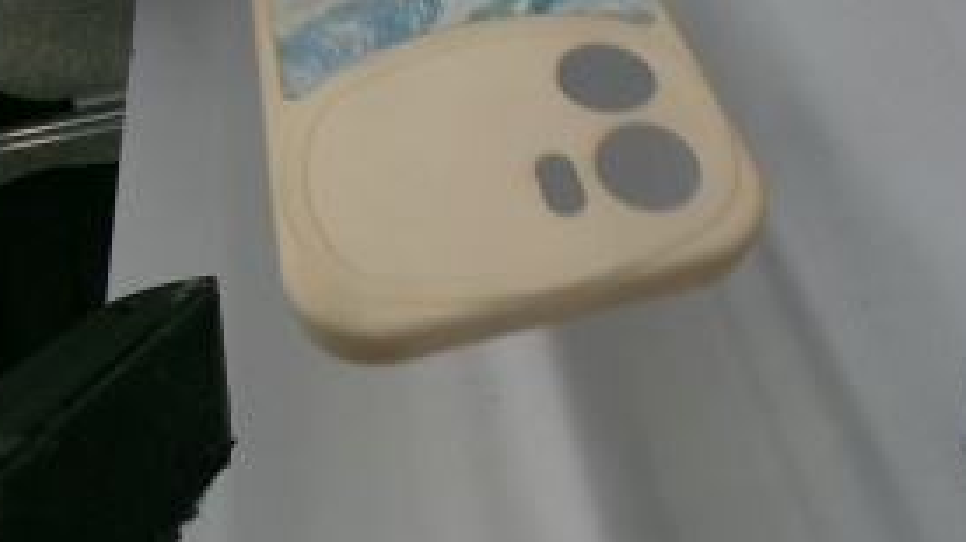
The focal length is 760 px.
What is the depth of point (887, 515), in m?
0.215
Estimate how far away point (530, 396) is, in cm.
24.4
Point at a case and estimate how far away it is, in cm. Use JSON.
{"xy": [512, 173], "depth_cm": 12.3}
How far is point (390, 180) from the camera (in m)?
0.123
